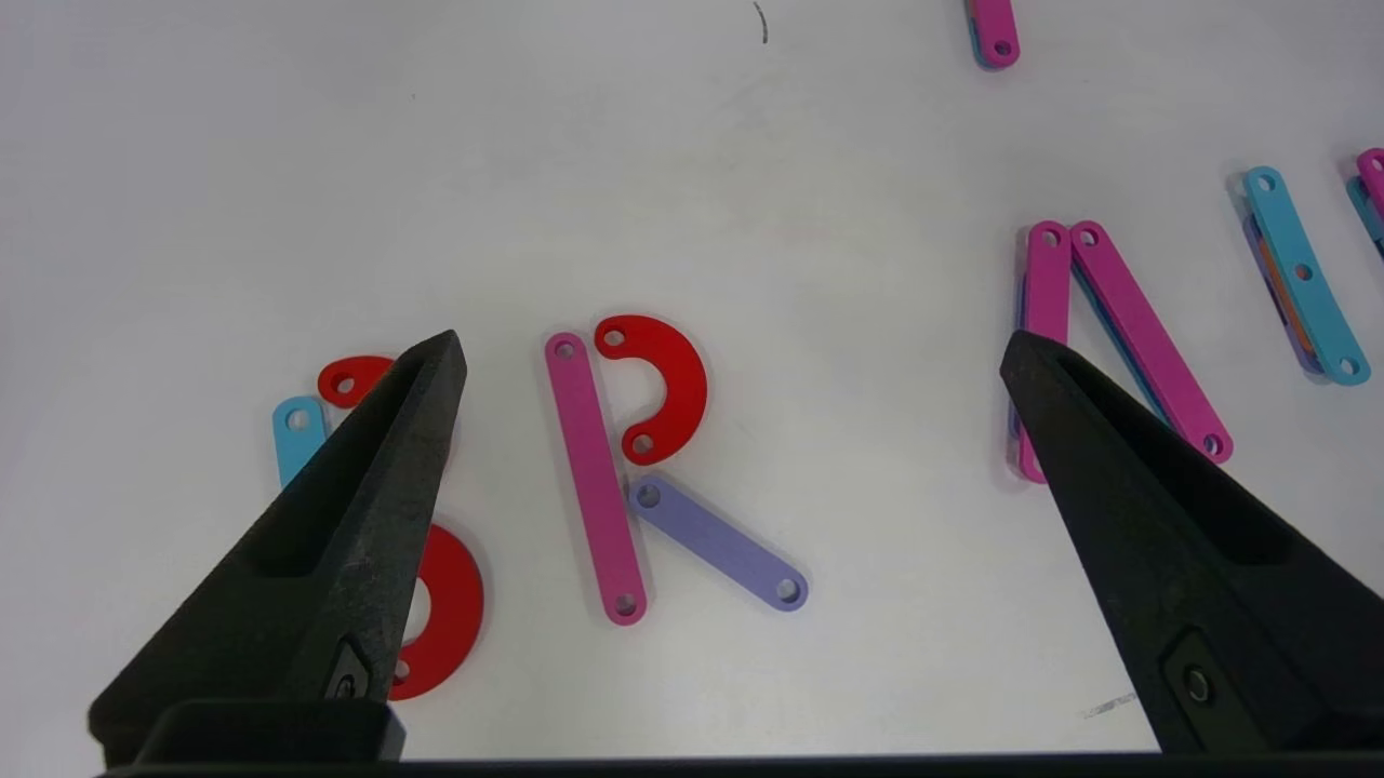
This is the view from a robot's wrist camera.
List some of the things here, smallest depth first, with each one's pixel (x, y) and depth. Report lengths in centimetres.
1. red curved plastic piece: [452, 578]; 28.5 cm
2. light blue plastic strip: [298, 424]; 29.6 cm
3. magenta plastic strip: [599, 493]; 29.9 cm
4. purple plastic strip: [653, 498]; 30.4 cm
5. red curved plastic piece: [363, 371]; 30.6 cm
6. red curved plastic piece: [653, 440]; 30.8 cm
7. magenta plastic strip: [1173, 386]; 32.4 cm
8. light blue plastic strip: [1341, 358]; 33.5 cm
9. magenta plastic strip: [1047, 276]; 33.5 cm
10. light blue plastic strip: [1366, 210]; 37.0 cm

